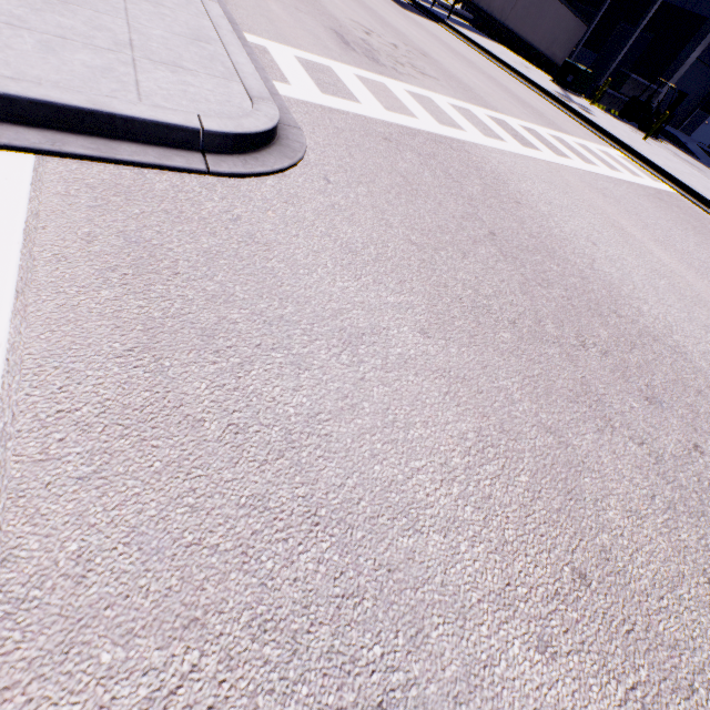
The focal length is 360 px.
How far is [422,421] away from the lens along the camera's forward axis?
2625 mm

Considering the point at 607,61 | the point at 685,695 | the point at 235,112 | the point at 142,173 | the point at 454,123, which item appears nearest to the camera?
the point at 685,695

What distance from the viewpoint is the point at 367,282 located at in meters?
3.44

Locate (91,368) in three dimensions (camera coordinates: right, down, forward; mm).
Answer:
(-1531, 81, 2062)

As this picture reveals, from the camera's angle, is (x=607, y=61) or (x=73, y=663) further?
(x=607, y=61)

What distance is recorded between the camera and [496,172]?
6.99m

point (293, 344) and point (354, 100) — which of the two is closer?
point (293, 344)

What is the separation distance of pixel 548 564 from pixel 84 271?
3646 millimetres

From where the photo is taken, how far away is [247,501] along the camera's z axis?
1904 mm

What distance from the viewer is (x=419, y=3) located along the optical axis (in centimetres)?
2295

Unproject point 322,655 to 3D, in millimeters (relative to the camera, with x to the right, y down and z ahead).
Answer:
(-149, 1367, 1617)

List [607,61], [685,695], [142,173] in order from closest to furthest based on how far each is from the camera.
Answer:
[685,695] → [142,173] → [607,61]

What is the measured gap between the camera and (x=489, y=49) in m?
19.6

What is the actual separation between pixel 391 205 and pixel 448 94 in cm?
792

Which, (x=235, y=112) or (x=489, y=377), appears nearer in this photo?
(x=489, y=377)

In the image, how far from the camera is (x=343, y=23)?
11305 millimetres

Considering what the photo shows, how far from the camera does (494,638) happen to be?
1.89 meters

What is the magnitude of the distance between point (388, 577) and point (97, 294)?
8.30ft

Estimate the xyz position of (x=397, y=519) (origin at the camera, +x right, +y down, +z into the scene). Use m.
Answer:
(0.25, 0.98, 2.11)

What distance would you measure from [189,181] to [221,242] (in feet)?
3.09

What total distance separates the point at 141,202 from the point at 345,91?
5740 millimetres

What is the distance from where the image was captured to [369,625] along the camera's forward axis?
1.75 meters

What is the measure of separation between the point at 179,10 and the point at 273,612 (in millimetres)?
8348
